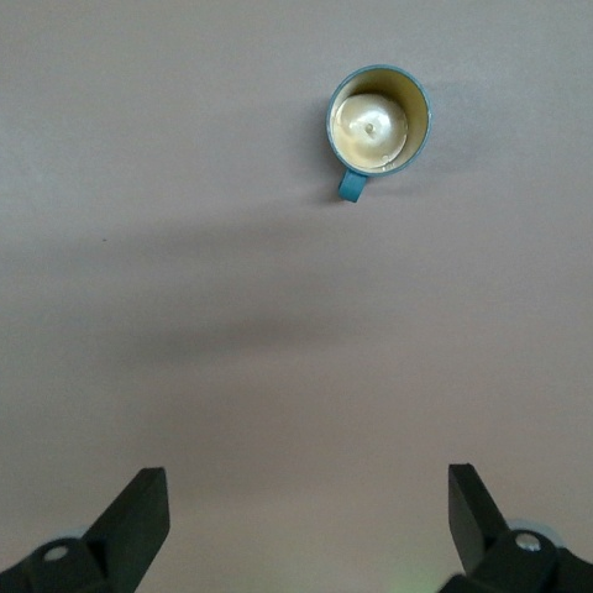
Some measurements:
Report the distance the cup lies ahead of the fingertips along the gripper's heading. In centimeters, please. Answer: 31.8 centimetres
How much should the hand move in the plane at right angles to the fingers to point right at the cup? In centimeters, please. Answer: right by 4.9 centimetres / up by 20.3 centimetres
